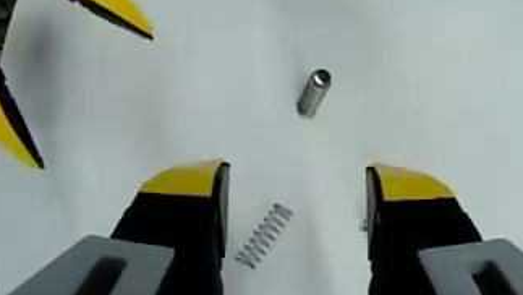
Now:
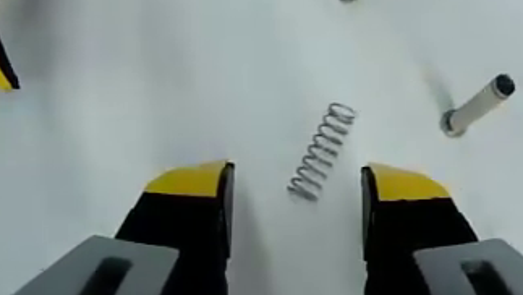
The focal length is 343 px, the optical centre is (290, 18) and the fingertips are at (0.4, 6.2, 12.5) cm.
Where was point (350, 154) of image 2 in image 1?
[285, 240]
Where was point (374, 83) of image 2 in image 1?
[314, 190]
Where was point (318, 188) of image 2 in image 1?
[257, 261]
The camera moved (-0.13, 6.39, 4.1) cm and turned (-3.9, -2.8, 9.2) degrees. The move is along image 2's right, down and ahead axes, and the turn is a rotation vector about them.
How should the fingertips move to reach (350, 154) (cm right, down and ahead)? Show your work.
Match in image 1: (285, 240)
Lens distortion: too large to triangulate
Depth by eye ≈ 16.8 cm
Right of the camera ≈ 3.1 cm
Down from the camera ≈ 7.1 cm
From the fingertips = (right, down, depth) − fingertips = (3.1, 7.1, 16.8) − (0.4, 6.2, 12.5) = (2.7, 0.9, 4.3) cm
Would the fingertips close on that exact spot? no
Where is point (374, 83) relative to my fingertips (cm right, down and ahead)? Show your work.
Match in image 1: (314, 190)
Lens distortion: too large to triangulate
Depth by eye ≈ 19.2 cm
Right of the camera ≈ 4.9 cm
Down from the camera ≈ 3.8 cm
From the fingertips = (right, down, depth) − fingertips = (4.9, 3.8, 19.2) − (0.4, 6.2, 12.5) = (4.5, -2.4, 6.7) cm
Would the fingertips close on that exact spot? no
